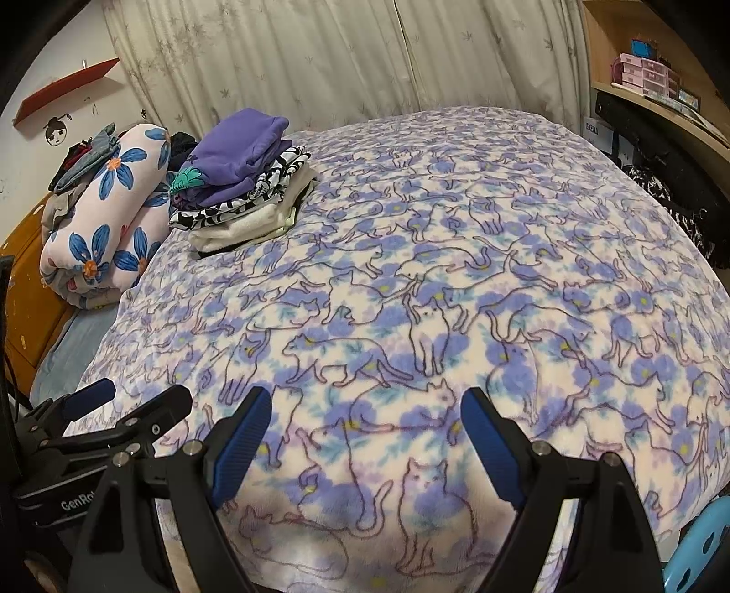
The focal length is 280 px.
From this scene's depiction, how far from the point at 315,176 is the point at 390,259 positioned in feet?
1.470

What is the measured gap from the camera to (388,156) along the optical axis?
2.244ft

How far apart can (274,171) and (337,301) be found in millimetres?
351

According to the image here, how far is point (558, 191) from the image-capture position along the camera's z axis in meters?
0.451

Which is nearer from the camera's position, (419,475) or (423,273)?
(419,475)

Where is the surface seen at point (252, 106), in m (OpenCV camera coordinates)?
(-0.603, -1.099, 1.077)

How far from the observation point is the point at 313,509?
0.641 feet

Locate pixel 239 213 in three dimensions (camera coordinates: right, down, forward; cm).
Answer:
(-26.9, -21.4, 52.3)

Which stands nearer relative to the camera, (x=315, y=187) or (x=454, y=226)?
(x=454, y=226)

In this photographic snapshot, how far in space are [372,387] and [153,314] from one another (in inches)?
20.60

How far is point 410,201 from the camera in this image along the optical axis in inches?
20.26

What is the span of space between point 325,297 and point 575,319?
342mm

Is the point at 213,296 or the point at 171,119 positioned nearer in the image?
the point at 213,296

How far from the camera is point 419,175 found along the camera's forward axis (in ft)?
1.902

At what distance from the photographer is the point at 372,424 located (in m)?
0.255

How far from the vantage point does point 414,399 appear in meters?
0.264

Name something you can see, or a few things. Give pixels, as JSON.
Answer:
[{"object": "blue stool", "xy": [703, 546]}]

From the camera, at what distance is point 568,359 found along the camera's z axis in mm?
247
